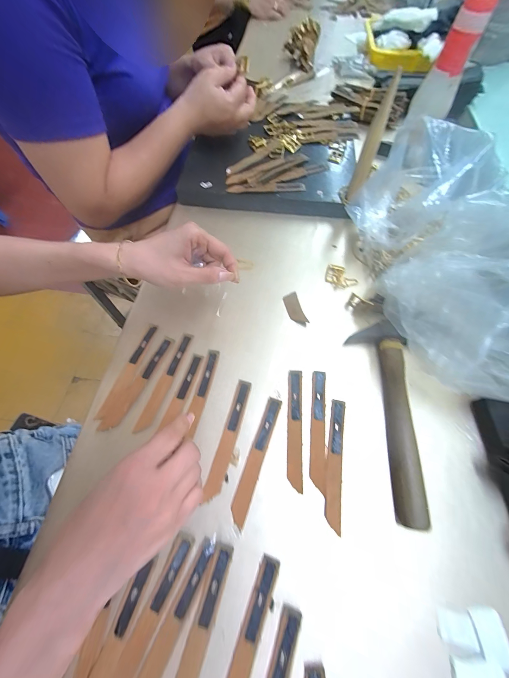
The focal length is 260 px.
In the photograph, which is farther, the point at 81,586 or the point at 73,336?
the point at 73,336

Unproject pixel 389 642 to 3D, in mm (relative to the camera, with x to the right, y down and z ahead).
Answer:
(110, 249, 214)

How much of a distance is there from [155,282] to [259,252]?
17.3 cm

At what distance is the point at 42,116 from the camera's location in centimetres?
32.5

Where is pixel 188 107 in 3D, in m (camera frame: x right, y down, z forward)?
(-0.099, -0.348, 0.394)

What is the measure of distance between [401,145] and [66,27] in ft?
1.45

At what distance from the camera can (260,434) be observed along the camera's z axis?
283mm

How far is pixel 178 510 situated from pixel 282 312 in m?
0.25

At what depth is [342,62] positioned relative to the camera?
637 millimetres

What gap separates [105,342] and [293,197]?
103.2cm

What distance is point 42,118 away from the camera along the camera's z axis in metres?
0.33

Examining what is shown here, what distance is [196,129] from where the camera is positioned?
1.370 ft

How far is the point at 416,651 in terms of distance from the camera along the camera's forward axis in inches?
8.36

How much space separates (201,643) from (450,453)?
289mm

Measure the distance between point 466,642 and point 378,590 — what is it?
0.229ft

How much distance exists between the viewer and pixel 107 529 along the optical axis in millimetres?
175

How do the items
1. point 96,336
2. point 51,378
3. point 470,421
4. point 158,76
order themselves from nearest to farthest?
point 470,421, point 158,76, point 51,378, point 96,336

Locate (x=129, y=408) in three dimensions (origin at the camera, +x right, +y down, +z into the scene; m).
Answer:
(-0.142, 0.079, 0.297)

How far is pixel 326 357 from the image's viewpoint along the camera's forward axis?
1.060 feet

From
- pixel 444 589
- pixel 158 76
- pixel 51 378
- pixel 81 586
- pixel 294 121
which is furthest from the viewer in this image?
pixel 51 378

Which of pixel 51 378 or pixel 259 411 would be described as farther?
pixel 51 378

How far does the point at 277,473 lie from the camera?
0.27m

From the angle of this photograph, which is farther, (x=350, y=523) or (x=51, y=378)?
(x=51, y=378)
